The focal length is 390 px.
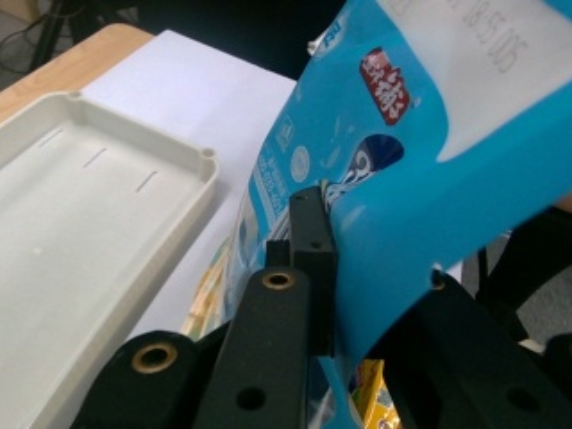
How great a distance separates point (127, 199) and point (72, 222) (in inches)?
2.15

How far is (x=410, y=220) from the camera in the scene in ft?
0.231

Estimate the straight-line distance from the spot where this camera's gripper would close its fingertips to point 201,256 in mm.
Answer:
280

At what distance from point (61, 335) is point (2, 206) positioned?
0.146m

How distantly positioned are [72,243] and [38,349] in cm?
9.5

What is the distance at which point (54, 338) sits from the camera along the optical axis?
300mm

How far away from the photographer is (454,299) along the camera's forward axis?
0.070 meters

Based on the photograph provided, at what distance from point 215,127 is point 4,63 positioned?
152.1cm

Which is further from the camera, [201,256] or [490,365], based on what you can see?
[201,256]

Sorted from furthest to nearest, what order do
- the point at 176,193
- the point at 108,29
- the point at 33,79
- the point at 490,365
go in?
the point at 108,29 → the point at 33,79 → the point at 176,193 → the point at 490,365

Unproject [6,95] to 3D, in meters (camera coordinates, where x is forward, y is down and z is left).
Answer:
(0.478, -0.147, 0.345)

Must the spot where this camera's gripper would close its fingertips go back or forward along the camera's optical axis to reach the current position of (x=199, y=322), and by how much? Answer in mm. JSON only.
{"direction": "forward", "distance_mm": 199}

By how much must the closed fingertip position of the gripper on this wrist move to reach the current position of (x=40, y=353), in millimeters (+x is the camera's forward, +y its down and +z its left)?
(181, 103, 196)

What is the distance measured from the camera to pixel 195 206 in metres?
0.371

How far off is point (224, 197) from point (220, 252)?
3.15 inches

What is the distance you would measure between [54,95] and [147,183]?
13.7cm

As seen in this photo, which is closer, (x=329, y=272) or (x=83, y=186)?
(x=329, y=272)

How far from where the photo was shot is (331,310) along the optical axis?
0.271 feet

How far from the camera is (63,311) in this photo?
0.313m

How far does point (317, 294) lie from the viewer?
0.270ft

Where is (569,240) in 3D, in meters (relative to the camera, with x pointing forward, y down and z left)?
(0.438, 0.030, -0.325)

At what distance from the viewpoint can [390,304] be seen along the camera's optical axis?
2.76 inches

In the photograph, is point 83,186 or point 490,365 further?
point 83,186

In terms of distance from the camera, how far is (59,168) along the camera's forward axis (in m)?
0.397

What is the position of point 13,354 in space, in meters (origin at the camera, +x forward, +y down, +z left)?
(0.287, 0.104, 0.202)

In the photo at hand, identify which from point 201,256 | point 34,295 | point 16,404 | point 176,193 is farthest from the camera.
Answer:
point 176,193

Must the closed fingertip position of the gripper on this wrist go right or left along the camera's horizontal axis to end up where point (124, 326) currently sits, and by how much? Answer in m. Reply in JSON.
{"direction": "left", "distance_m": 0.144}
